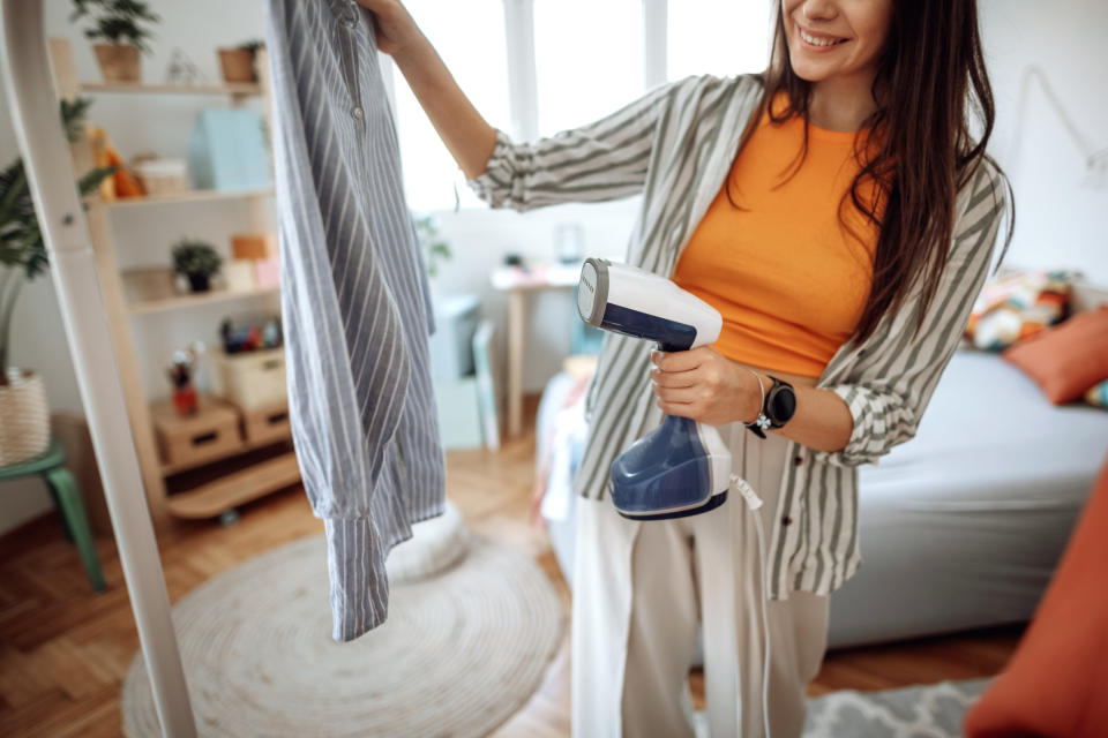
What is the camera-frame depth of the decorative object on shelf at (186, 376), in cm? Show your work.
Opposite edges: (187, 346), (182, 417)
Actual size across the view ≈ 23.0 cm
Size in the image = √((187 - 182)² + (417 - 346)²) = 71 px
Focal length ≈ 720 px
Distance from the camera = focal length · actual size / size in the image = 720 · 23.0 / 71 = 233.2 cm
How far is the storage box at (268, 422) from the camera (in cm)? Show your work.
Opposite edges: (242, 430), (289, 420)
Actual size across the view ≈ 16.3 cm
Size in the image = √((289 - 242)² + (430 - 420)²) = 48 px
Distance from the camera = focal length · actual size / size in the image = 720 · 16.3 / 48 = 244.5 cm
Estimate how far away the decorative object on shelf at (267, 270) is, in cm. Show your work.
Opposite edges: (270, 256), (270, 289)
Actual size across the view ≈ 11.2 cm
Size in the image = 289 - 256 = 33 px
Distance from the camera = focal length · actual size / size in the image = 720 · 11.2 / 33 = 244.4 cm
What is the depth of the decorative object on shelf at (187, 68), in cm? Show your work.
Opposite edges: (165, 79), (204, 79)
Actual size across the view ≈ 13.4 cm
Size in the image = 204 - 165 = 39 px
Distance from the camera = focal length · actual size / size in the image = 720 · 13.4 / 39 = 247.4 cm
